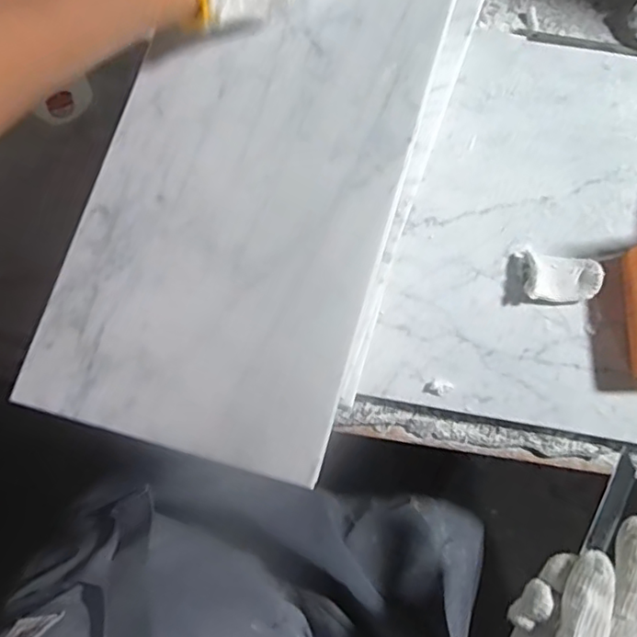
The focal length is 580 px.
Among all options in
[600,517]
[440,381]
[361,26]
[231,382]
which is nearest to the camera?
[231,382]

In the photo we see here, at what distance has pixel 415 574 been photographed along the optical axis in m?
0.456

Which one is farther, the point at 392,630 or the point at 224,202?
the point at 392,630

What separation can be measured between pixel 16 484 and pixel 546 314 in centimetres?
54.0

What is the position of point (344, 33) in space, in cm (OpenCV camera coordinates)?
(1.4, -15.8, 32.1)

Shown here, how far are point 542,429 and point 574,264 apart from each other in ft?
0.403

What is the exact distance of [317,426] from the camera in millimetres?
285

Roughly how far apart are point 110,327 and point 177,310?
0.111 feet

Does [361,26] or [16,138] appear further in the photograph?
[16,138]

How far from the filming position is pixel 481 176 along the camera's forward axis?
1.427 feet

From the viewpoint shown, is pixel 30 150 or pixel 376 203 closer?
pixel 376 203

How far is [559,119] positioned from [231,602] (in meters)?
0.437

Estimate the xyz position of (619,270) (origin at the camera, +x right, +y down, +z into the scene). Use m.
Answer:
(0.222, -0.035, 0.417)

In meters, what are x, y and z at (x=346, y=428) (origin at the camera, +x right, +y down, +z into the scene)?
(0.021, 0.079, 0.420)

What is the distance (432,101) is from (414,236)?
0.094 meters

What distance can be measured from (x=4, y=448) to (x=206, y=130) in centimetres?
44.4

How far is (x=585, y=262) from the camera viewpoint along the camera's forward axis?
1.368ft

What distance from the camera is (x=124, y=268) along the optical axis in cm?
30.1

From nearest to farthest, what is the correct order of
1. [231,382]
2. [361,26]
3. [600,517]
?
[231,382]
[361,26]
[600,517]

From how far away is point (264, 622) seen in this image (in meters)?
0.418

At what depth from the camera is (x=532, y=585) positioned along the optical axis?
1.164 feet

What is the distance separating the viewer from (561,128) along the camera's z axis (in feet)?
1.455

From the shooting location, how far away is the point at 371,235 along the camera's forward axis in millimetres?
299
